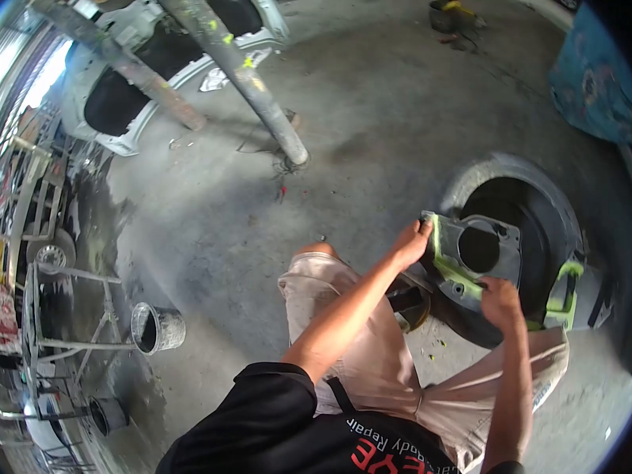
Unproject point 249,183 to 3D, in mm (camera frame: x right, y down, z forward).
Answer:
(-289, -235, 1016)

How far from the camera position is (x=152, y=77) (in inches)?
30.64

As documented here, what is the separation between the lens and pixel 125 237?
4.063 feet

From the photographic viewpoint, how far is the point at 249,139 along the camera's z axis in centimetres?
110.5

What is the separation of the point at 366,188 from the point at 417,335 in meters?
0.532

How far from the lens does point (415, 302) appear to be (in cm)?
52.7

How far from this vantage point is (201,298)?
0.935 metres

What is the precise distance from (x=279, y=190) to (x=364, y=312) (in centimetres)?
66.8

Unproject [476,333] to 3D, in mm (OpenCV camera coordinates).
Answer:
(399, 232, 466)

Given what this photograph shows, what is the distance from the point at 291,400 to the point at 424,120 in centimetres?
102.7

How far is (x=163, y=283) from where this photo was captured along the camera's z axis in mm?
1034

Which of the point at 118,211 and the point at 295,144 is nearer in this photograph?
the point at 295,144

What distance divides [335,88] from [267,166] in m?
0.529

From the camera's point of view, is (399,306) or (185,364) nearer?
(399,306)

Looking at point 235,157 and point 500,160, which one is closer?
point 500,160

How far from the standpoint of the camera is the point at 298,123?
103.9 cm

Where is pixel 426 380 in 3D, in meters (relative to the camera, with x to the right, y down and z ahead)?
(0.363, 0.452, 0.620)

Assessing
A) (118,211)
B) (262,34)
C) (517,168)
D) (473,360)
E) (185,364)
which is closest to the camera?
(517,168)

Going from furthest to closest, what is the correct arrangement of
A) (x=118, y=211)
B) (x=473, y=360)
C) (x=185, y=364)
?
(x=118, y=211) > (x=185, y=364) > (x=473, y=360)

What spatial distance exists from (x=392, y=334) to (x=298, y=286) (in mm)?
222

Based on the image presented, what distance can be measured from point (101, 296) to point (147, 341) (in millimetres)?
965

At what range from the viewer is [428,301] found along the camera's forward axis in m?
0.541

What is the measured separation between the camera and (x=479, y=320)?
45.3cm
